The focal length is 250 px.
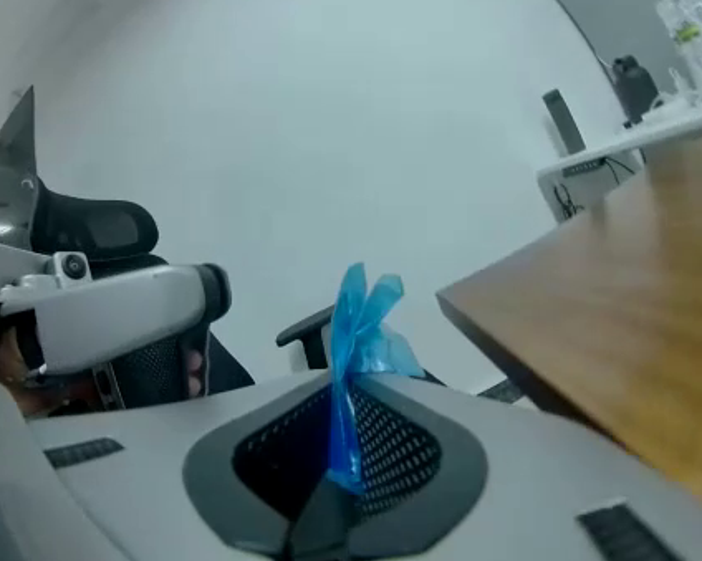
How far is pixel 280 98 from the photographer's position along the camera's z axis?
2.120 feet

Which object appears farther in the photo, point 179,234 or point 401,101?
point 179,234

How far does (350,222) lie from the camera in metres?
0.724

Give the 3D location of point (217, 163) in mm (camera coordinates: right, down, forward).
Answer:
(-437, -372, 691)

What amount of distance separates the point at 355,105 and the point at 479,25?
0.601 m

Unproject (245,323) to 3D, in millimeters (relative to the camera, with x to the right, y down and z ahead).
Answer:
(-347, 150, 798)

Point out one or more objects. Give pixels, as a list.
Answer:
- bag (358,325)

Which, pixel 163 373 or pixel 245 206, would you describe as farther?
pixel 245 206

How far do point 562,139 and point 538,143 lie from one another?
0.265ft

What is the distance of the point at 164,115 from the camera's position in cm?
64.9

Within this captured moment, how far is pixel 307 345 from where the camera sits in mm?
724

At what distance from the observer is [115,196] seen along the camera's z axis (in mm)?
706

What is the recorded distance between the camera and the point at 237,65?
61.7 cm

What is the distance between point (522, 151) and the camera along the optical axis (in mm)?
663

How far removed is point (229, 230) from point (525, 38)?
131.5 centimetres

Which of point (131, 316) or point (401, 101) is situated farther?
point (401, 101)

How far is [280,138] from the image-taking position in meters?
0.674

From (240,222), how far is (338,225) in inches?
12.26
